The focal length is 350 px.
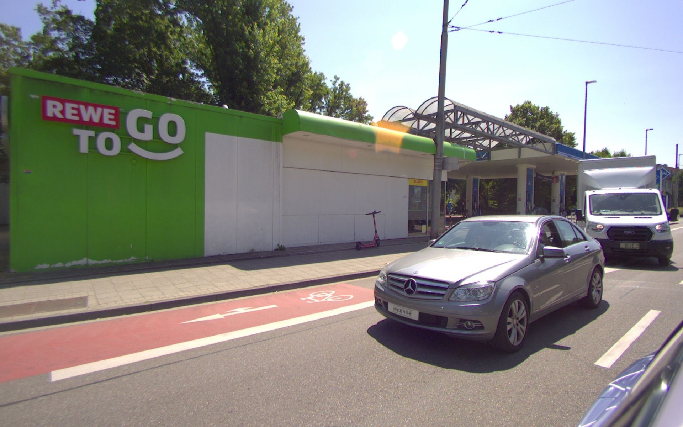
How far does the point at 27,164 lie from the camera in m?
6.82

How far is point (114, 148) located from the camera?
7622 millimetres

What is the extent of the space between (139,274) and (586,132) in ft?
95.8

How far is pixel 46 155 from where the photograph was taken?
698 cm

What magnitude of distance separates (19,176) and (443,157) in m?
12.6

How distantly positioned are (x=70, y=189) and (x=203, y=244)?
9.76 ft

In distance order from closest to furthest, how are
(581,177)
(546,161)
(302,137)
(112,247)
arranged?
1. (112,247)
2. (302,137)
3. (581,177)
4. (546,161)

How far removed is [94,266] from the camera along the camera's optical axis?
7.44 m

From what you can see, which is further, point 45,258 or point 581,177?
point 581,177

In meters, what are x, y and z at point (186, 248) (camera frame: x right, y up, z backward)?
(-3.72, -0.94, -8.72)

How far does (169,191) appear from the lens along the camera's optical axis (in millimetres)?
8446

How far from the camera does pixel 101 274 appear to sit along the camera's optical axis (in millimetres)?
6996

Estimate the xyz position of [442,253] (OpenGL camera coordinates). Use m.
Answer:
(1.39, -0.56, -4.65)

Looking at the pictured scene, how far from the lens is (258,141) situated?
9905 mm

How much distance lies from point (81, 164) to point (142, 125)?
4.82 ft

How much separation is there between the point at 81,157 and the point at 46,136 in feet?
2.17

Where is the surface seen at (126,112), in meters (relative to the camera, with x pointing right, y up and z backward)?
(-4.68, 2.07, -7.83)

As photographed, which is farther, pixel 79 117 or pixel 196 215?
pixel 196 215

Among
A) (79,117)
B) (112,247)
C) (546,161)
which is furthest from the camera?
(546,161)

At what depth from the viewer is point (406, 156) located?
14.3 m

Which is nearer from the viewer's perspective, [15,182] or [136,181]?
[15,182]

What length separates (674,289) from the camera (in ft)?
21.7

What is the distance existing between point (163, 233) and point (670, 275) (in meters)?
11.7
